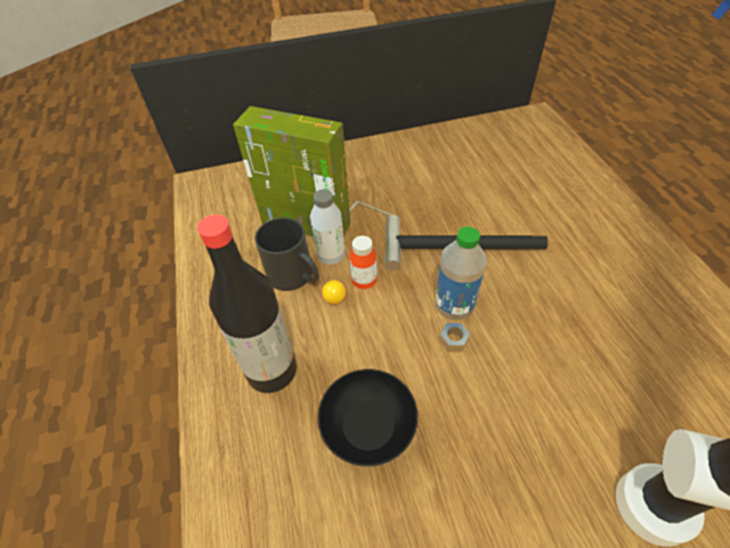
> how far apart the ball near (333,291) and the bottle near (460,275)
Roughly 20.3 centimetres
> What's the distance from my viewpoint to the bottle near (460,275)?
Roughly 64.7 centimetres
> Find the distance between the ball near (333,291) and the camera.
Roughly 73.3 centimetres
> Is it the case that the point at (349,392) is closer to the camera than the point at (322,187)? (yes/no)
Yes
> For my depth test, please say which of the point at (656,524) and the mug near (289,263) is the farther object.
The mug near (289,263)
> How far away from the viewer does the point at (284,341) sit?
Roughly 60.9 centimetres
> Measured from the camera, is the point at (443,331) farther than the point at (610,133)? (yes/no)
No
